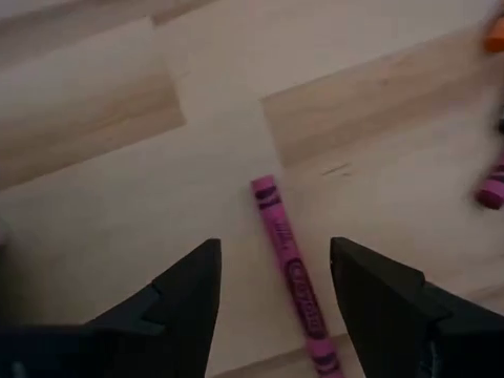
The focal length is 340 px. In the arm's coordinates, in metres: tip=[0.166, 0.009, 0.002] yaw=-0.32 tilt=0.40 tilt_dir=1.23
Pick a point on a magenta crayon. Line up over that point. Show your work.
Magenta crayon: at (289, 267)
Going straight down, the gripper lands at: (276, 246)
Offset right in the image ≈ 0.005 m
Offset up in the image ≈ -0.008 m
Image right, in the arm's axes = (cos(yaw), sin(yaw)) = (cos(-0.32), sin(-0.32)) = (0.949, -0.315)
Image up, in the arm's axes = (-sin(yaw), cos(yaw)) = (0.315, 0.949)
Move = offset right × image right + offset up × image up = 0.005 × (0.949, -0.315) + (-0.008) × (0.315, 0.949) = (0.002, -0.009) m
Goal = tip + move = (0.166, 0.009) + (0.002, -0.009) = (0.168, 0.000) m
Distance to move = √(0.002² + (-0.009)²) = 0.009 m
Lined up before the move (within 0.02 m)? 0.009 < 0.02, so yes
